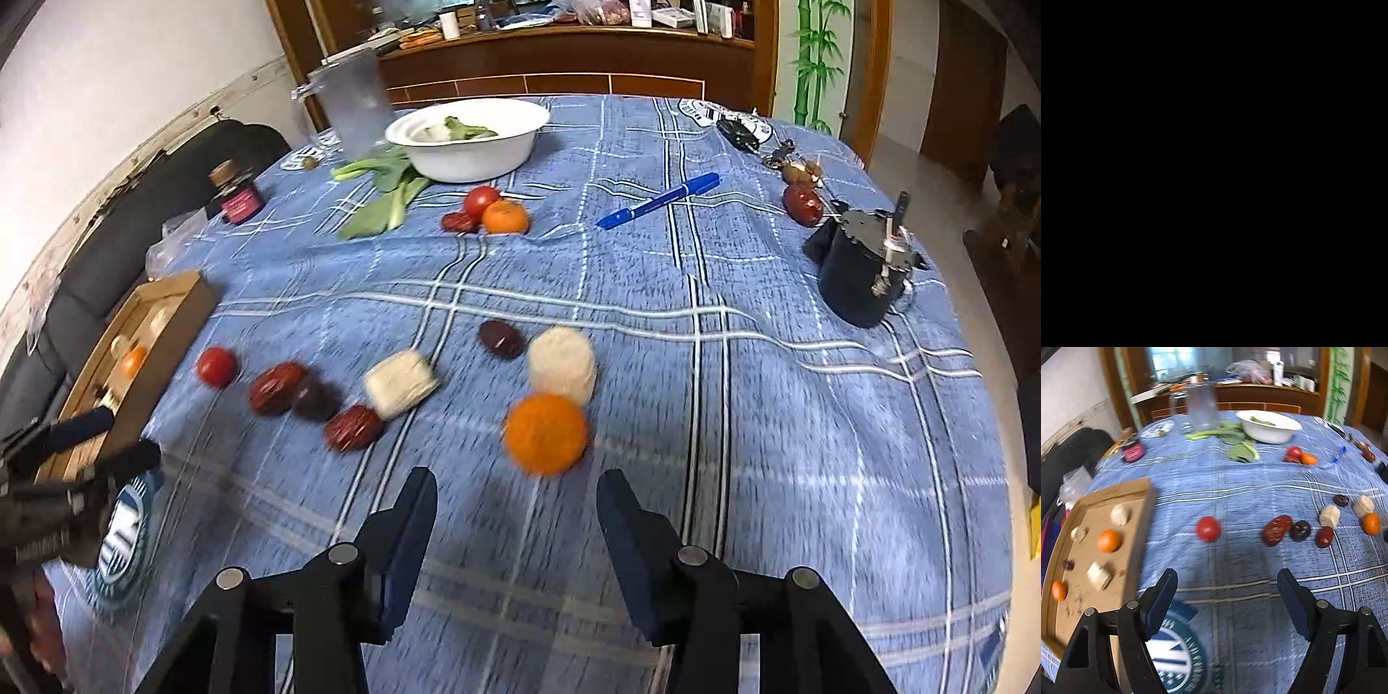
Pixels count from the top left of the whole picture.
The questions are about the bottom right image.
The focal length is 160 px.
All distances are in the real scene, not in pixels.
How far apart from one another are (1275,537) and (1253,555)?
3.4cm

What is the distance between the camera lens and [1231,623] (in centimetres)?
14.1

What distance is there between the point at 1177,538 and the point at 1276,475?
18.7cm

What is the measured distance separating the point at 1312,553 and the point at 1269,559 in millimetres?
58

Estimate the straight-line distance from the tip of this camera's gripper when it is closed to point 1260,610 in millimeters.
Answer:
65

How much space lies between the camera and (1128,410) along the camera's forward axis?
1.052 m

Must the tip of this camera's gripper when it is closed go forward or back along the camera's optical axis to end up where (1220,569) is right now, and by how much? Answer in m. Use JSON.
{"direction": "forward", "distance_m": 0.050}

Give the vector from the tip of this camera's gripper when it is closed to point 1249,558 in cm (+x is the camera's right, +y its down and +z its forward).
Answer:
(3.0, 0.4, 5.3)

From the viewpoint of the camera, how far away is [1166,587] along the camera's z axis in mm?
89

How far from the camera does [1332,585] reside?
142 millimetres

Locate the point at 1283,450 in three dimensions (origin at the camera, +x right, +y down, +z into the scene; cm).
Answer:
(14.4, -15.2, 30.9)

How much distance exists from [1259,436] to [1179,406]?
0.828m

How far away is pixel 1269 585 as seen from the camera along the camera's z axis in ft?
0.522

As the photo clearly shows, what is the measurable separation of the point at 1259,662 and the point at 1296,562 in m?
0.120

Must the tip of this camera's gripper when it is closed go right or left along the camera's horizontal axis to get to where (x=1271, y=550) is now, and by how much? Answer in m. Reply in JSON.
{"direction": "right", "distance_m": 0.057}

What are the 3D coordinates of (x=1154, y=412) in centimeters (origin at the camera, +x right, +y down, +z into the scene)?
(-44.0, -76.7, 93.0)

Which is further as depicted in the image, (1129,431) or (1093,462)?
(1093,462)

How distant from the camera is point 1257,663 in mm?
109

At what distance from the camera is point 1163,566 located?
0.187 m

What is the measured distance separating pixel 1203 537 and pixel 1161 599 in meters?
0.115

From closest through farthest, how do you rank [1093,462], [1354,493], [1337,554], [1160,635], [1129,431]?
[1160,635] → [1337,554] → [1354,493] → [1129,431] → [1093,462]

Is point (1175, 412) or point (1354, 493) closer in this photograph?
point (1354, 493)

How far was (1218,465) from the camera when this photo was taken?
0.291 meters

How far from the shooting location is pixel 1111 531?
0.201 metres

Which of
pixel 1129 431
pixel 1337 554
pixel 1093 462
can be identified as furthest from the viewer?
pixel 1093 462

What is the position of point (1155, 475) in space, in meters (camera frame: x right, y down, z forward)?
(-0.120, -0.090, 0.307)

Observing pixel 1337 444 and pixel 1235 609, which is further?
pixel 1337 444
